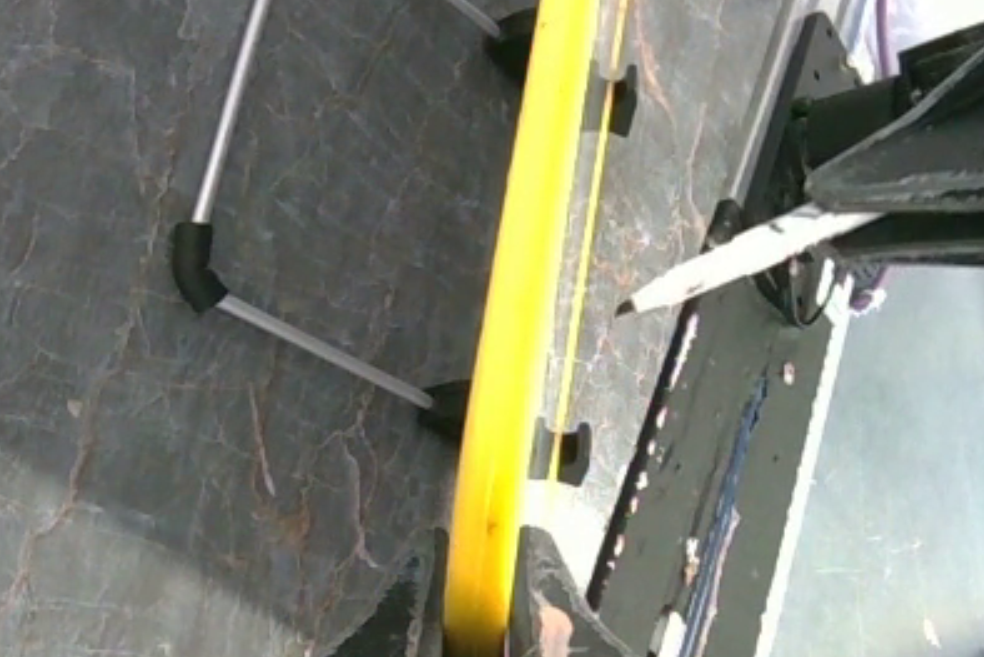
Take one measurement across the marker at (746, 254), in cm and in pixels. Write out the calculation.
True size ≈ 5.7 cm
Endpoints: (621, 314), (835, 213)
Apparent size = √((835 − 621)² + (314 − 213)²) = 237 px
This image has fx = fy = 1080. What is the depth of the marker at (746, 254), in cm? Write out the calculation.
Distance = focal length × true size ÷ apparent size = 1080 × 5.7 ÷ 237 = 26.0 cm
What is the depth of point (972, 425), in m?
0.769
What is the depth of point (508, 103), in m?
0.429
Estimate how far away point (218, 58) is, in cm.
32.9
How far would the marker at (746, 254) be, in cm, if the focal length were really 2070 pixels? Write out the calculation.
Distance = focal length × true size ÷ apparent size = 2070 × 5.7 ÷ 237 = 49.8 cm
